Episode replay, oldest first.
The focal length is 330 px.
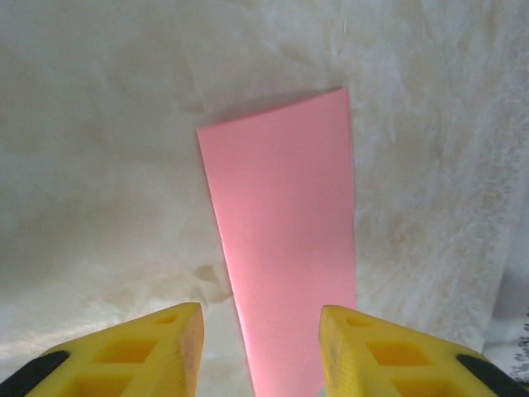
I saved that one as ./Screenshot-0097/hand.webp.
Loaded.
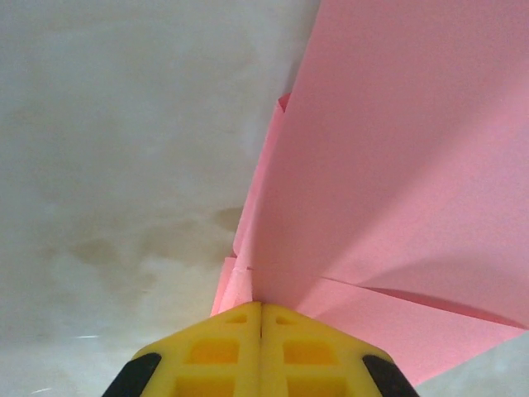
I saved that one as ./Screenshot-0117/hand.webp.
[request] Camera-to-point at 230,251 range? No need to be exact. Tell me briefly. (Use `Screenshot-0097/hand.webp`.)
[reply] Estimated at 149 millimeters.
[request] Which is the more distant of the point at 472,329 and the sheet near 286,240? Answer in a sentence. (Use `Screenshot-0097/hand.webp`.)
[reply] The point at 472,329 is deeper.
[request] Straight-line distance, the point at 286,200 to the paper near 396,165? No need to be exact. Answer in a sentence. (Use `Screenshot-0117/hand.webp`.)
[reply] My estimate is 30 millimeters.
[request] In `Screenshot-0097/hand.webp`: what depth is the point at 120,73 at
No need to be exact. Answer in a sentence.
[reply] It's about 104 millimeters away.
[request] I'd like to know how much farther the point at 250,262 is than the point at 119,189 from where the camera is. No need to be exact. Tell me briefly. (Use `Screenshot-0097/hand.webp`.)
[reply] Approximately 47 millimeters.
